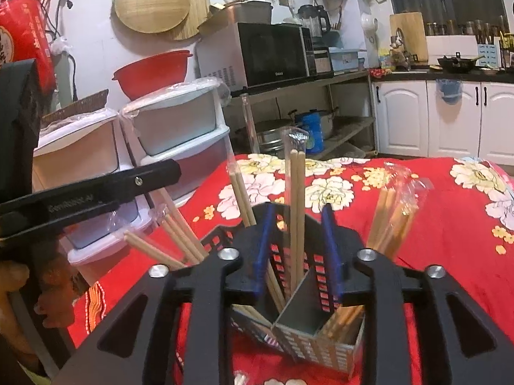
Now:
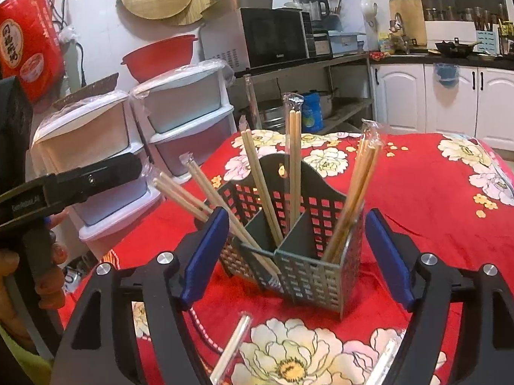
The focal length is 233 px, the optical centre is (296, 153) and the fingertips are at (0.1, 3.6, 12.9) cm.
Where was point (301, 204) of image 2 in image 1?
[304, 261]
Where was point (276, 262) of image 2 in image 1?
[275, 333]
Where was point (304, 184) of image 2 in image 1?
[308, 240]
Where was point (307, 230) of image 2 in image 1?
[311, 290]
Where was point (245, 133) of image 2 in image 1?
[233, 176]
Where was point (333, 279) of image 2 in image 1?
[343, 357]
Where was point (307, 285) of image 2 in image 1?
[312, 353]
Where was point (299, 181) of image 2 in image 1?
[302, 238]
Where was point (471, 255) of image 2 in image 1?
[493, 301]
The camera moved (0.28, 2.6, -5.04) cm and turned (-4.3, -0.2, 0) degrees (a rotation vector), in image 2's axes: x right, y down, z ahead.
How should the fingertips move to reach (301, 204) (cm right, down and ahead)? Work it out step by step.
In image 1: (304, 261)
Lens distortion: too large to triangulate
Depth ≈ 25.0 cm
Right of the camera = (x - centre x) · depth / focal length = (301 - 296) · 25.0 / 233 = 0.5 cm
Down from the camera = (y - centre y) · depth / focal length = (204 - 153) · 25.0 / 233 = 5.5 cm
From the fingertips = (right, down, depth) - fingertips = (0.5, 5.5, 25.0) - (0.1, 3.6, 12.9) = (0.4, 1.9, 12.1) cm
Between the fingers? no
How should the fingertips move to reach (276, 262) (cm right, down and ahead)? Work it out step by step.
In image 1: (275, 333)
Lens distortion: too large to triangulate
Depth ≈ 19.8 cm
Right of the camera ≈ -1.9 cm
Down from the camera ≈ 10.1 cm
From the fingertips = (right, down, depth) - fingertips = (-1.9, 10.1, 19.8) - (0.1, 3.6, 12.9) = (-2.0, 6.5, 6.9) cm
Between the fingers? no
